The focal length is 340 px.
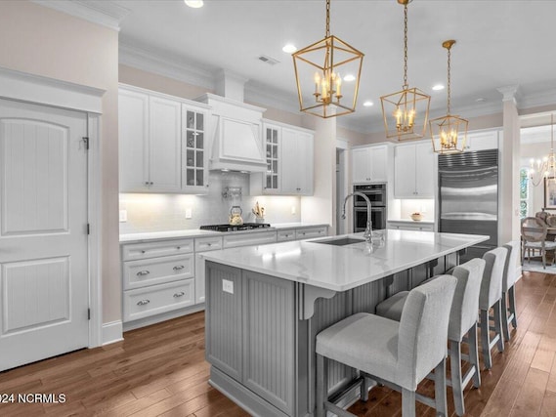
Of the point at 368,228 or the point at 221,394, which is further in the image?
the point at 368,228

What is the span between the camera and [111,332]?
315cm

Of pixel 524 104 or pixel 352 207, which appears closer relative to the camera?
pixel 524 104

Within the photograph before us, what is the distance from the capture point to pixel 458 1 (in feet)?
9.42

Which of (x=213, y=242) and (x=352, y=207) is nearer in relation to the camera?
(x=213, y=242)

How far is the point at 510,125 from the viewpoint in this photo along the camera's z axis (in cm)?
511

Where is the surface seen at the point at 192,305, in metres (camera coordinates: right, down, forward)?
(-0.97, 1.10, 3.88)

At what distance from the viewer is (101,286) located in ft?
10.1

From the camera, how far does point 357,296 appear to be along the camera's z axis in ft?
7.25

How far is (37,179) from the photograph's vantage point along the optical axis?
2.76 meters

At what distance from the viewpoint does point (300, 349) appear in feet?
5.93

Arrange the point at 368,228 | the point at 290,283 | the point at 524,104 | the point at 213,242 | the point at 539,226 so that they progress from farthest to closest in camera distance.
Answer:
the point at 539,226, the point at 524,104, the point at 213,242, the point at 368,228, the point at 290,283

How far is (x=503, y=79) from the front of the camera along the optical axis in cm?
466

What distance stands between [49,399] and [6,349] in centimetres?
70

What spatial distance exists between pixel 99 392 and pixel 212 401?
80 cm

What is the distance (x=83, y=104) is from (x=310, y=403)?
2899 millimetres

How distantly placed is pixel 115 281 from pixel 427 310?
278cm

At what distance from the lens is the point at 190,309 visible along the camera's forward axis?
3.93 metres

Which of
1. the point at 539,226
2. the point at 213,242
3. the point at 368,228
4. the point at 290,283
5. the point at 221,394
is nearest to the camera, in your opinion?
the point at 290,283

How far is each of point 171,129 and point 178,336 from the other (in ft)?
7.37

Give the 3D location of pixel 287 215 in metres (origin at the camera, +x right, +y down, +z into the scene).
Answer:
(0.18, 0.12, 5.85)

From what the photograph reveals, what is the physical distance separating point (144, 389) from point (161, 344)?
764 mm

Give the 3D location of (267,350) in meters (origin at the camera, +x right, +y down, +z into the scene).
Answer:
(-0.06, 0.82, 1.95)
